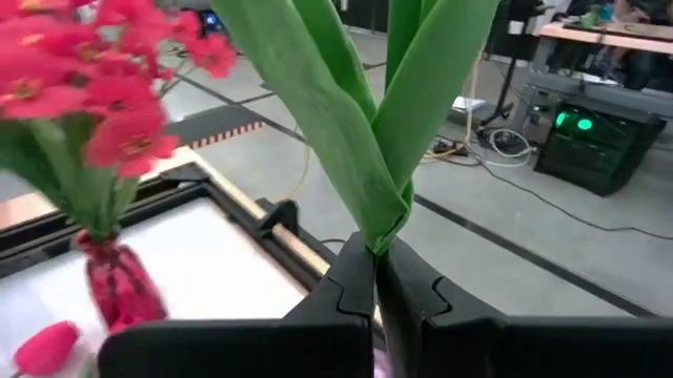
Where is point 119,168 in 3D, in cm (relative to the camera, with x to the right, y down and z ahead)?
(-10.6, -1.1, 16.1)

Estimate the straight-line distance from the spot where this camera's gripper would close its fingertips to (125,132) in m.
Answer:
0.132

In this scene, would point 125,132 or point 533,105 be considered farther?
point 533,105

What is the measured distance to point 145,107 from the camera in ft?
0.559

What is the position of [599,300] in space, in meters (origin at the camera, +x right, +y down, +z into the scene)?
(1.083, 0.461, 1.404)

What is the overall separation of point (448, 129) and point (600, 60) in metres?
1.036

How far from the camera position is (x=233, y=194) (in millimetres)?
506

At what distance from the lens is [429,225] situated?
178.1 cm

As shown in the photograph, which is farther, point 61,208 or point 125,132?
point 61,208

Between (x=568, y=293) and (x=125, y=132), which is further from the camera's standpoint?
(x=568, y=293)

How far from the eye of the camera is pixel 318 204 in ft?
6.221

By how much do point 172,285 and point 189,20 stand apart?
28.2cm

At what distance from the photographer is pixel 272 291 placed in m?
0.387

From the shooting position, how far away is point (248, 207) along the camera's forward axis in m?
0.483

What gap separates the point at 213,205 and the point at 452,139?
7.714 feet

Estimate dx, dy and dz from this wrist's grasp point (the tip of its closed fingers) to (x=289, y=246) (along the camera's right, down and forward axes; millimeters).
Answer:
(-75, 51, 315)

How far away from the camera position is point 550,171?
7.297 ft

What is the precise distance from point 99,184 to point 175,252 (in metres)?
0.206

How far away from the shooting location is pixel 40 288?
37.5 centimetres

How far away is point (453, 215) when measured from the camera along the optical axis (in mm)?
1852

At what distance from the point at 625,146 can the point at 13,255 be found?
8.271 ft

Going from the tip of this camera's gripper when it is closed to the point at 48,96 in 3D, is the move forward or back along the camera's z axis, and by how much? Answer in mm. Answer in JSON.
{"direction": "forward", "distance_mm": 38}

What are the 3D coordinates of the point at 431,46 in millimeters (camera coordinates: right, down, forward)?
(21, -34, 80)

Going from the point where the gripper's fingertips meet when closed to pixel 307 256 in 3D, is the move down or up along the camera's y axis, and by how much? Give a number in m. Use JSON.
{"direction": "down", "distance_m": 0.062}

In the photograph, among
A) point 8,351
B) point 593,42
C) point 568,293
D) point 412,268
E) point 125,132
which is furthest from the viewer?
point 593,42

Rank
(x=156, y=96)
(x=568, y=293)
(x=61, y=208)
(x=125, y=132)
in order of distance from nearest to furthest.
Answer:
(x=125, y=132), (x=156, y=96), (x=61, y=208), (x=568, y=293)

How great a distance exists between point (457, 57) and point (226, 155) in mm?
2388
